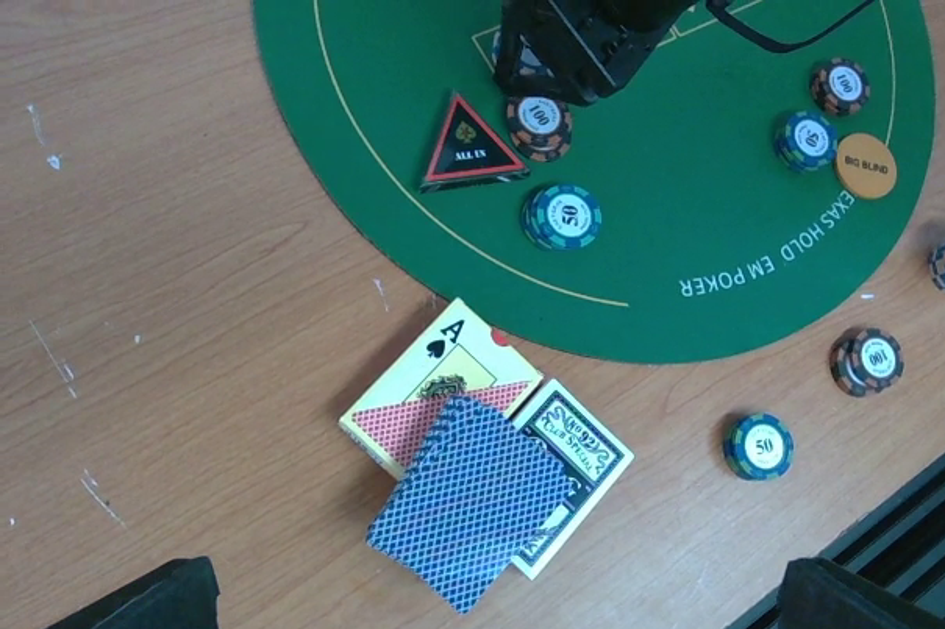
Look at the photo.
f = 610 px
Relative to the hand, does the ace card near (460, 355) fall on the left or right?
The answer is left.
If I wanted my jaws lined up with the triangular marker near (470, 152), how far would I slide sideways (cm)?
Close to 1.6 cm to the left.
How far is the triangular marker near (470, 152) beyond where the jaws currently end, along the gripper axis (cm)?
31.1 cm.
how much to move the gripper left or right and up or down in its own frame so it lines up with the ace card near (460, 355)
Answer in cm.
It's 2.1 cm to the left and 5.6 cm down.
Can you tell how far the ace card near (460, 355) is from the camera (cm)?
Around 33.0 cm.
